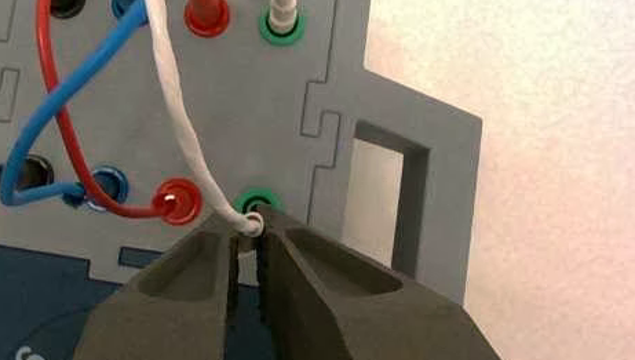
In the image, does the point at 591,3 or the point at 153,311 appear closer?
the point at 153,311

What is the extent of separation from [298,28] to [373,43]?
3.82 inches

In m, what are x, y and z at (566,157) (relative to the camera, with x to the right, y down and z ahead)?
(0.105, -0.010, 0.275)

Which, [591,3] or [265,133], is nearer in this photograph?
[265,133]

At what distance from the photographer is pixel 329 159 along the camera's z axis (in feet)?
0.577

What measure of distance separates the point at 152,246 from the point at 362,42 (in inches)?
3.44

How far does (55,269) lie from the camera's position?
16.6 centimetres

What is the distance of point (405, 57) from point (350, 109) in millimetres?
100

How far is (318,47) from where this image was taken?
17.6cm

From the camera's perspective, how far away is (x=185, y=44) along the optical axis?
17.2 centimetres

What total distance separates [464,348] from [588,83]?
228 millimetres

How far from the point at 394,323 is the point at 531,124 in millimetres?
210

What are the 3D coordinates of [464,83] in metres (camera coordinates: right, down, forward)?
(0.063, -0.043, 0.270)

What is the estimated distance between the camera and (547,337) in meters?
0.273

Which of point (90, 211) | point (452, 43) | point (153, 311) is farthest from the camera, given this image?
point (452, 43)

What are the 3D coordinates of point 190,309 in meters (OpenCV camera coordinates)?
(-0.018, 0.018, 0.084)

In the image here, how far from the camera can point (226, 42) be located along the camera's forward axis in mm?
173

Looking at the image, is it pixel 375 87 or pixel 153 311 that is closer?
pixel 153 311

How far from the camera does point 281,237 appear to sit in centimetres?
11.5

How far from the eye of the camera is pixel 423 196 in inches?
7.08

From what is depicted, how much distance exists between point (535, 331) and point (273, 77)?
0.170m

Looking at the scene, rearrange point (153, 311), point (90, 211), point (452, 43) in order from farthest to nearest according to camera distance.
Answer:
1. point (452, 43)
2. point (90, 211)
3. point (153, 311)

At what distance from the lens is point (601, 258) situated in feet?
0.905
